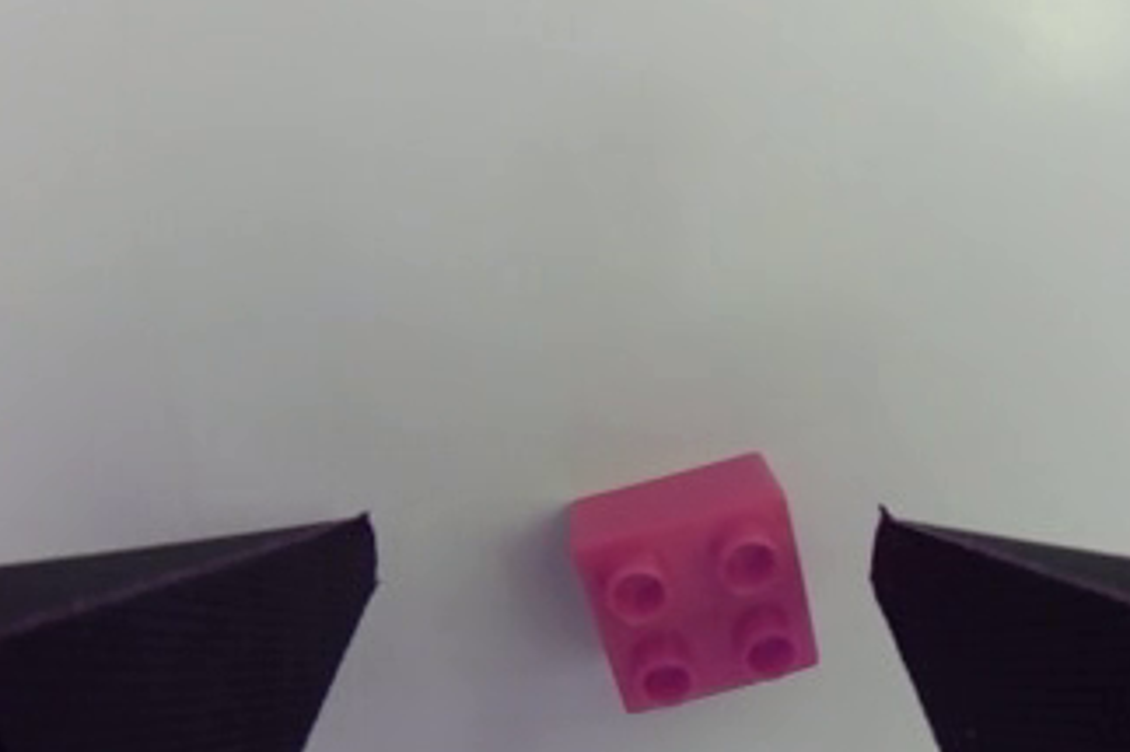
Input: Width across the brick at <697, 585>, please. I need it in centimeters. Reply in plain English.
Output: The brick at <697, 585> is roughly 3.1cm across.
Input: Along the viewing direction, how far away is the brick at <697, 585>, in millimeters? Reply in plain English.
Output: The brick at <697, 585> has a depth from the camera of 110mm.
